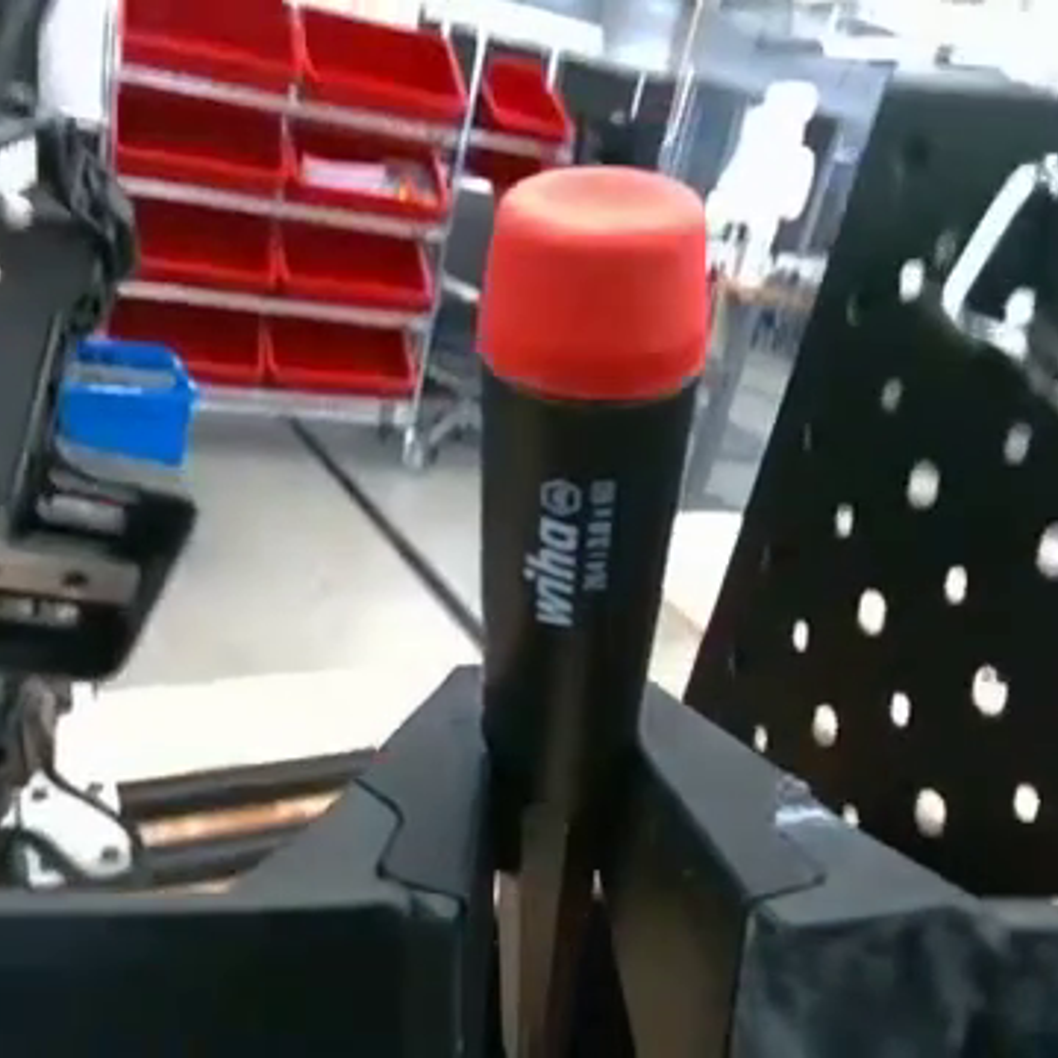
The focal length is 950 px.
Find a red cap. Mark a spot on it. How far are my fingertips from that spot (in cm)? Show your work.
Where the fingertips would meet: at (542, 694), depth ≈ 10.9 cm
Red cap: at (595, 271), depth ≈ 5.5 cm
Forward = object depth − fingertip depth = 5.5 − 10.9 = -5.4 cm
Right of the fingertips ≈ -0.2 cm
Down from the fingertips ≈ -3.4 cm
Total distance = √(forward² + right² + down²) = √((-5.4)² + (-0.2)² + (-3.4)²) = 6.4 cm
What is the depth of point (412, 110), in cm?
329.2
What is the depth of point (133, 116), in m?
2.888
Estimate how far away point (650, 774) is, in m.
0.079
